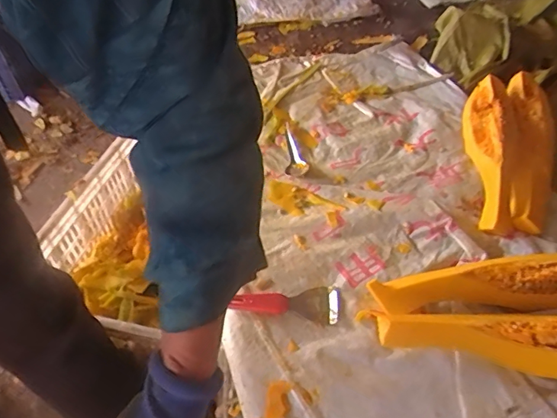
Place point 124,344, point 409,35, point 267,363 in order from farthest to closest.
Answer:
1. point 409,35
2. point 124,344
3. point 267,363

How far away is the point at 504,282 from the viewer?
0.600 meters

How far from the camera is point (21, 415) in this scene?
987mm

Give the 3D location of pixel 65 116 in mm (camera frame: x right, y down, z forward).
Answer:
(-745, -325, 1701)

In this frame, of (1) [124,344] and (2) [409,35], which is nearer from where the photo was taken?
(1) [124,344]

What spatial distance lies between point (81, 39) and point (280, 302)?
0.478m

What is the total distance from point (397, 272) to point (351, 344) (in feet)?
0.418

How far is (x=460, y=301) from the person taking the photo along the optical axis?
61.0 cm

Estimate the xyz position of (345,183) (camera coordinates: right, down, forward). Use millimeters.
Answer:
(116, -44, 804)

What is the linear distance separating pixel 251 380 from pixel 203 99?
0.397m

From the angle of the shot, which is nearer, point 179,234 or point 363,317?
point 179,234

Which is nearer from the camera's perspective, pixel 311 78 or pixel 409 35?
pixel 311 78

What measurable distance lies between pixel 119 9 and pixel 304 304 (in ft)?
1.611

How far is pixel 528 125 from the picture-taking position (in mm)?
785

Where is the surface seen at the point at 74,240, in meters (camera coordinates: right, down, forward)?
(-0.405, 0.062, 0.963)

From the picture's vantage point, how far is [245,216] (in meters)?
0.337

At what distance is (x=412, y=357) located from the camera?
0.578m

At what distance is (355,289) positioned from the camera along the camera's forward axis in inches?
25.89

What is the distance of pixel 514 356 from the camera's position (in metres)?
0.543

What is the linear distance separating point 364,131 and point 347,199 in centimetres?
19.8

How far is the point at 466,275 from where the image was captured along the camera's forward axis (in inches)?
23.96

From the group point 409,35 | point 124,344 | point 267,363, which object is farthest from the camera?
point 409,35

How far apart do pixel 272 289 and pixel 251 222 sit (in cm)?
34.3
